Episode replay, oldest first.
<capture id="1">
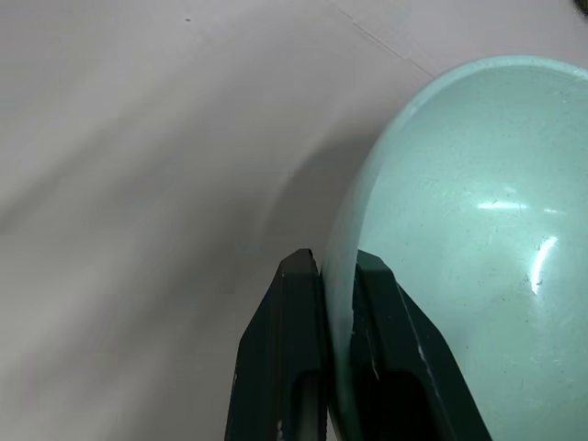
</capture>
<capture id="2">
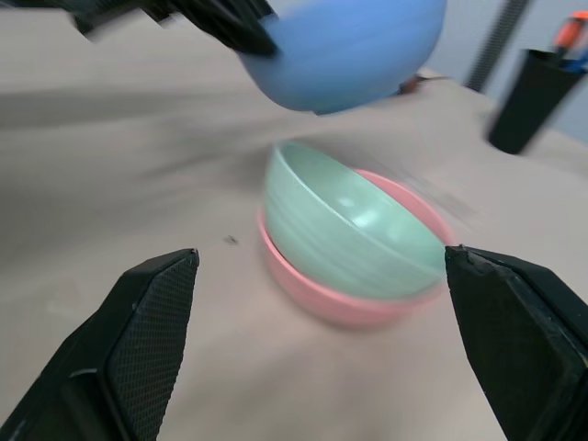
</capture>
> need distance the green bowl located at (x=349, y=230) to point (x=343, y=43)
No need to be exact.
around 115 mm
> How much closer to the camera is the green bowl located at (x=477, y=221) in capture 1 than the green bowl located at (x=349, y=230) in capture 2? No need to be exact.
52 mm
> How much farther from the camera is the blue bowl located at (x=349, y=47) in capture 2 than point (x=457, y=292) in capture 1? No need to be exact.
89 mm
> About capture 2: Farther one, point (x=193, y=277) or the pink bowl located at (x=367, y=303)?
the pink bowl located at (x=367, y=303)
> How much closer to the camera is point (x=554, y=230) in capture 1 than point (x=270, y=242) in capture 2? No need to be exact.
86 mm
